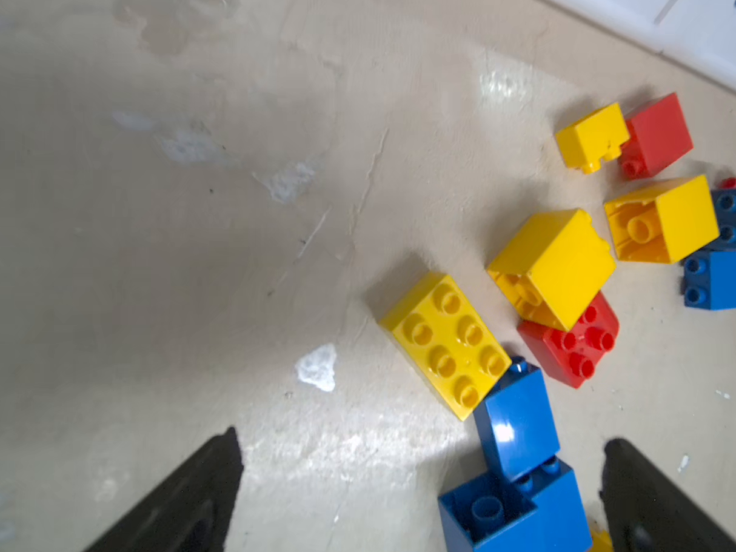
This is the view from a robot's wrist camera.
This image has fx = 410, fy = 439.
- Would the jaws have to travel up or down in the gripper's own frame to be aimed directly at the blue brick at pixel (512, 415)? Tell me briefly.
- Go down.
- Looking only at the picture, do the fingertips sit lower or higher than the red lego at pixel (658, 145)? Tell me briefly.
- In the picture, the fingertips appear lower than the red lego at pixel (658, 145).
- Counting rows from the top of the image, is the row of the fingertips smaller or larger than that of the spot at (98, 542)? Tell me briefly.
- The row number is smaller for the fingertips.
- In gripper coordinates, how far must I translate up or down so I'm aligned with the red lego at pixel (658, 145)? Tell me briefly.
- Shift 28 mm up.
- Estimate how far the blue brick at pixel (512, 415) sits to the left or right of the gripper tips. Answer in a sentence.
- Measured left/right from the fingertips, the blue brick at pixel (512, 415) sits 42 mm to the right.
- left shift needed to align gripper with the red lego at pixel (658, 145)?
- no
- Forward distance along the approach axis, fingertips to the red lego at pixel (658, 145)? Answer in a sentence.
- Along the tool axis, the red lego at pixel (658, 145) sits beyond the tool tip by 150 mm.
